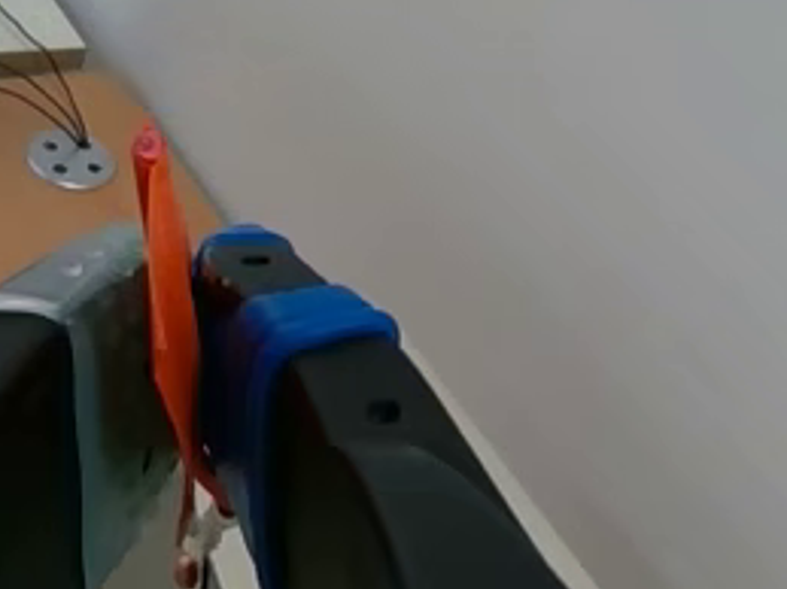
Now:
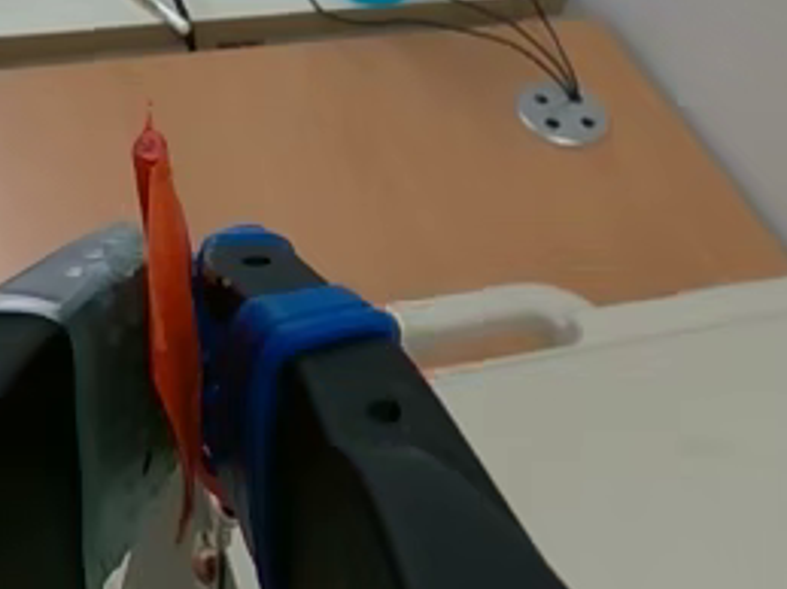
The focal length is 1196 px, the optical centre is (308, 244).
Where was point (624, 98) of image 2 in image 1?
[131, 145]
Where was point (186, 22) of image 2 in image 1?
out of view
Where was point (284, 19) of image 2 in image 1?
out of view
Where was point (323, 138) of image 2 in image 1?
out of view
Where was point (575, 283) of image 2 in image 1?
hidden
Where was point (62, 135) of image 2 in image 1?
out of view
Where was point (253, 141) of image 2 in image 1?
out of view
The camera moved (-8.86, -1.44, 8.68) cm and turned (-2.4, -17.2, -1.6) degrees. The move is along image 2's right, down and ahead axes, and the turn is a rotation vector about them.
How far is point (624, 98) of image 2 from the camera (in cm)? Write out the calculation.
Same point in image 1: (131, 145)
Lens distortion: small
Corrected for the turn = (131, 145) rotated by (2.4, 17.2, 1.6) degrees = (496, 94)
Disparity in x = 496 - 624 = -128 px
Pixels from centre = 496 - 308 = 188 px
Depth = (focal length · move right - pixels from centre · move ahead) / disparity = (1196 · (-8.86) - 188 · 8.68) / (-128) = (-10596.56 - 1631.84) / (-128) = -12228.4 / (-128) = 95.5 cm
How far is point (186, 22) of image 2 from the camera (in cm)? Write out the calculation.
Same point in image 1: out of view, so can't triangulate
Estimated depth ≈ 90.9 cm
